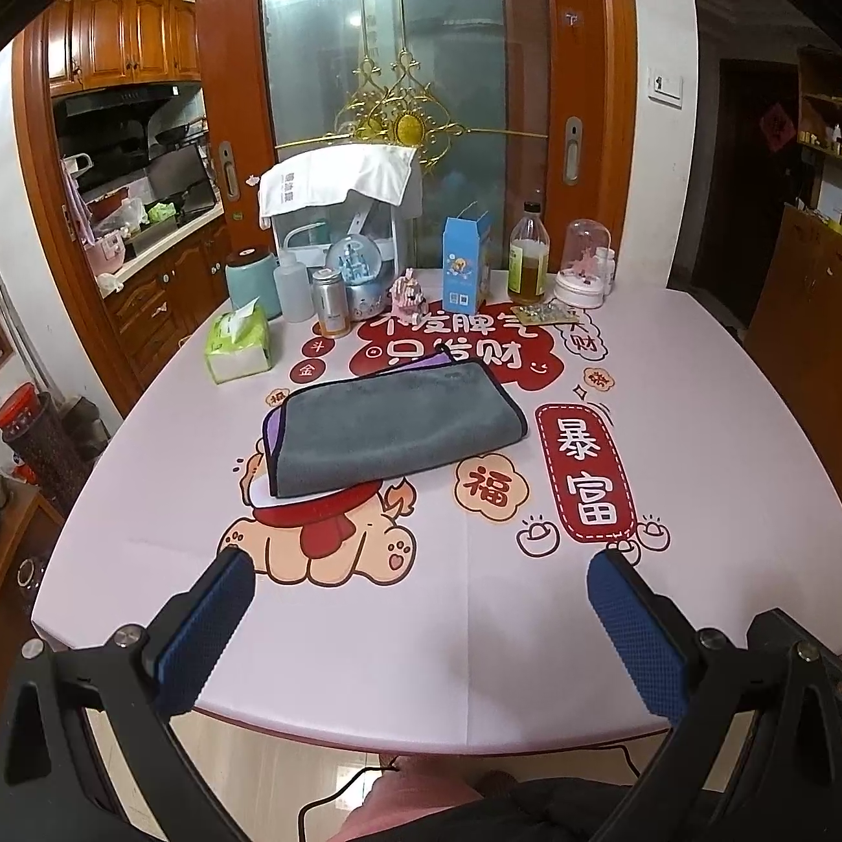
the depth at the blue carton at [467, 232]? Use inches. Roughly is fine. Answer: The depth is 23in.
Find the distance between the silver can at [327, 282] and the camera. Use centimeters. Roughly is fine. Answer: Close to 59cm.
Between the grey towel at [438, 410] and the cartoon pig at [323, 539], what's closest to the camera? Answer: That would be the cartoon pig.
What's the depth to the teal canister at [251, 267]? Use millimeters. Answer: Looks like 639mm.
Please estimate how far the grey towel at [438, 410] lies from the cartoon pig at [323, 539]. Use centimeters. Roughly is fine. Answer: Around 21cm.
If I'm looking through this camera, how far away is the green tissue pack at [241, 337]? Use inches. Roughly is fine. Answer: Its depth is about 22in.
